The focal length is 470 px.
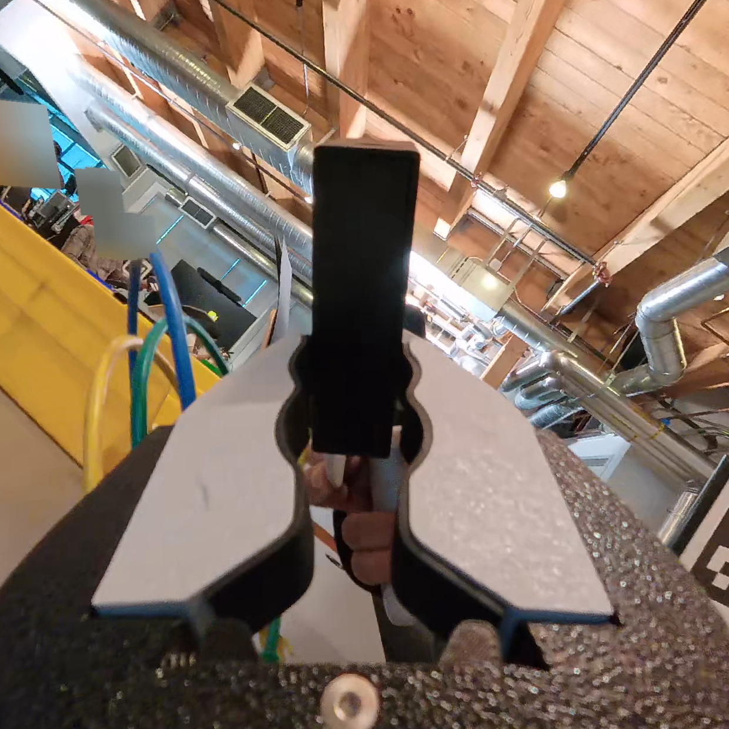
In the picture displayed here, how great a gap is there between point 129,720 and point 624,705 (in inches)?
2.08

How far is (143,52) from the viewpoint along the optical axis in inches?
169.85

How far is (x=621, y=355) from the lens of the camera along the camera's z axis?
392.4 cm

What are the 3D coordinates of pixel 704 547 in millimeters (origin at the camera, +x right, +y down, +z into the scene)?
(495, 270, 697)

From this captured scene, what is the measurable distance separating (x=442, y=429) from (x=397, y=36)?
4124 mm

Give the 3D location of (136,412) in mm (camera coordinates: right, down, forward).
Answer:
(-97, 21, 197)

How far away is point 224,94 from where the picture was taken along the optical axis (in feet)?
13.66

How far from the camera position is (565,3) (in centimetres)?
262.0

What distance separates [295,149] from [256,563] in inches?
173.73

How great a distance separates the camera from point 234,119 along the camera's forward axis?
4.12 m

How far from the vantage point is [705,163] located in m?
2.69

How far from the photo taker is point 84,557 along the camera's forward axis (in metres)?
0.07

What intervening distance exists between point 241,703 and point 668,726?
1.79 inches

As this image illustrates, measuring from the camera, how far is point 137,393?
7.83 inches

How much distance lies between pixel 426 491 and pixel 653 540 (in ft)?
0.11

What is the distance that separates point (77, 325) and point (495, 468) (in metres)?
0.35

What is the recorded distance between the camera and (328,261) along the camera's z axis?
111 millimetres

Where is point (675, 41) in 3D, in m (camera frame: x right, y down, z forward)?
(1.481, -1.542, 2.378)
